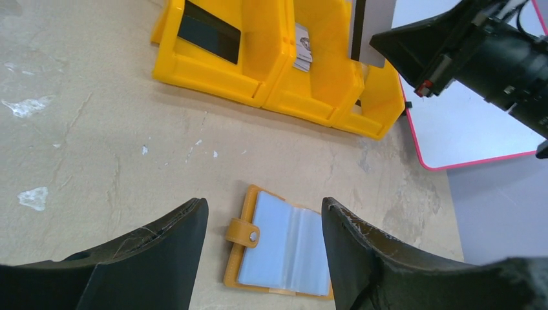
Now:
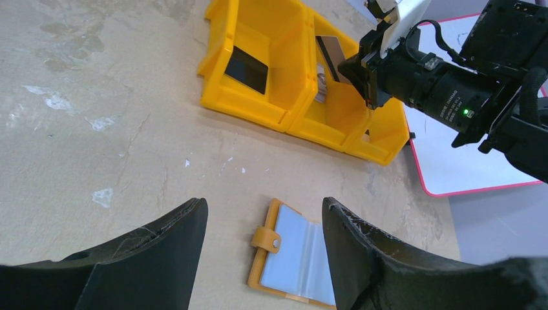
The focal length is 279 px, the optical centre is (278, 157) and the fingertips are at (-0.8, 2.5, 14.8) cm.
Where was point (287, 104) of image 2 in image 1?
[262, 75]
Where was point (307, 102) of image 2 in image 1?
[284, 71]
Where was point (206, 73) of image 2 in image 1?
[159, 39]
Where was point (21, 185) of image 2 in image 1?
out of view
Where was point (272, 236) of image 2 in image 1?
[249, 229]
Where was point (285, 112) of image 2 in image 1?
[259, 84]
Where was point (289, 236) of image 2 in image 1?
[271, 226]
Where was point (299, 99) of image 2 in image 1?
[275, 67]
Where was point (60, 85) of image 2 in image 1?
out of view
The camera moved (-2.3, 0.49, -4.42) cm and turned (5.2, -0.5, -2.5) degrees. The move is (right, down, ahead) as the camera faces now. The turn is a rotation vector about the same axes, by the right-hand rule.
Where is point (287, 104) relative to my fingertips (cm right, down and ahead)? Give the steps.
In image 1: (262, 75)
Lens distortion: small
With the camera's turn undone = (262, 75) rotated by (-5.2, 0.5, 2.5) degrees = (268, 101)
Parallax in x = 268 - 287 = -19 px
Pixels from centre = 268 - 278 = -10 px
Depth = (focal length * move right - pixels from centre * move ahead) / parallax = (279 * (-2.3) - (-10) * (-4.42)) / (-19) = (-641.7 - 44.2) / (-19) = -685.9 / (-19) = 36.1 cm
Right of the camera = (x - centre x) * depth / focal length = (287 - 278) * 36.1 / 279 = 1.2 cm
Down from the camera = (y - centre y) * depth / focal length = (104 - 157) * 36.1 / 279 = -6.9 cm
From the fingertips = (right, down, depth) - fingertips = (1.2, -6.9, 36.1) - (-0.8, 2.5, 14.8) = (2.0, -9.4, 21.3) cm
Between the fingers? no
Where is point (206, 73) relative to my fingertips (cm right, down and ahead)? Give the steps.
In image 1: (159, 39)
Lens distortion: small
With the camera's turn undone = (159, 39) rotated by (-5.2, 0.5, 2.5) degrees = (170, 63)
Parallax in x = 170 - 206 = -36 px
Pixels from centre = 170 - 278 = -108 px
Depth = (focal length * move right - pixels from centre * move ahead) / parallax = (279 * (-2.3) - (-108) * (-4.42)) / (-36) = (-641.7 - 477.36) / (-36) = -1119.06 / (-36) = 31.1 cm
Right of the camera ≈ -8.1 cm
Down from the camera ≈ -9.5 cm
From the fingertips = (right, down, depth) - fingertips = (-8.1, -9.5, 31.1) - (-0.8, 2.5, 14.8) = (-7.3, -12.0, 16.3) cm
Between the fingers? no
